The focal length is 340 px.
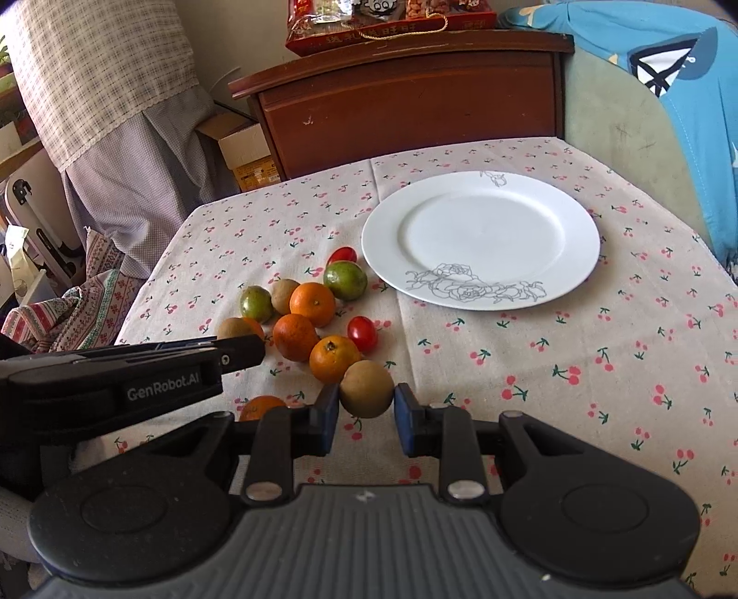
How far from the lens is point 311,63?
0.36 meters

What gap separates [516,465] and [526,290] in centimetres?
16.7

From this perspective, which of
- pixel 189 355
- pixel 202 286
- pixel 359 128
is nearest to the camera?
pixel 189 355

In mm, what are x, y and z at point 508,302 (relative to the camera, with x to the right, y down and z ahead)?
(91, -5, 204)

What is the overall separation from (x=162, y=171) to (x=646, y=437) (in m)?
0.72

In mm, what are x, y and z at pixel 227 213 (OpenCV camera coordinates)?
(-191, -134, 437)

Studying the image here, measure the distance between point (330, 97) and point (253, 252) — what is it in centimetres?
25.1

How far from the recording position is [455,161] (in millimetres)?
390

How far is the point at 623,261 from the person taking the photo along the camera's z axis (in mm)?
220

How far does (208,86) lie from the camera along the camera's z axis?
70.1cm

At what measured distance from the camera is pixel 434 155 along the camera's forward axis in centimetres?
41.6

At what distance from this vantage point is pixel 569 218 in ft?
0.84

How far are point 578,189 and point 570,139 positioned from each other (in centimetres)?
18.2

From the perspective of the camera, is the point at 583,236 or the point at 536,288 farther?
the point at 583,236

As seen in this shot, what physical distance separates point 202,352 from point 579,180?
1.305ft

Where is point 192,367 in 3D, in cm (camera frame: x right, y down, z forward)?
(-6.3, 2.1, 11.3)

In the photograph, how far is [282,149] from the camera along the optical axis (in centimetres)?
46.8

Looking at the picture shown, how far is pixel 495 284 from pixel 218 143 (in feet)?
1.94

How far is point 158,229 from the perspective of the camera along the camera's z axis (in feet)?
1.77

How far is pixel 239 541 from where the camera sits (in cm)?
4.3

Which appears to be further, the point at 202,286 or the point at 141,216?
the point at 141,216

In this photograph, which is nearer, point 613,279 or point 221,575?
point 221,575

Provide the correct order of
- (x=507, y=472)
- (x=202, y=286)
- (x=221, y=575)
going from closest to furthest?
(x=221, y=575)
(x=507, y=472)
(x=202, y=286)
